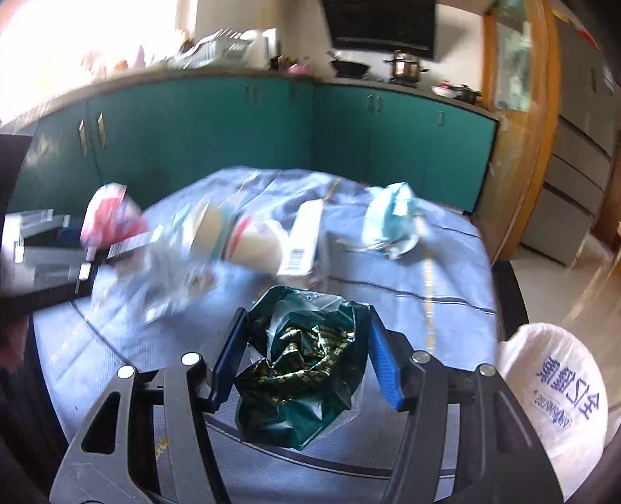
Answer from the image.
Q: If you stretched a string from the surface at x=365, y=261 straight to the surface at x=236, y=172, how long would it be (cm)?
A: That's roughly 32.3 cm.
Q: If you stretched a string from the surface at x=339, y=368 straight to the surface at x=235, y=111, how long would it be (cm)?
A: That's roughly 104.7 cm.
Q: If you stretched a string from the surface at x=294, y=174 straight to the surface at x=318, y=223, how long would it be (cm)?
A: That's roughly 22.7 cm.
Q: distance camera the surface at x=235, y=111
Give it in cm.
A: Maybe 85.2 cm.
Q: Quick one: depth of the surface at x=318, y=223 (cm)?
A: 24.3 cm.
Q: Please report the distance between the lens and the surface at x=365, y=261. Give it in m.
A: About 0.257 m.
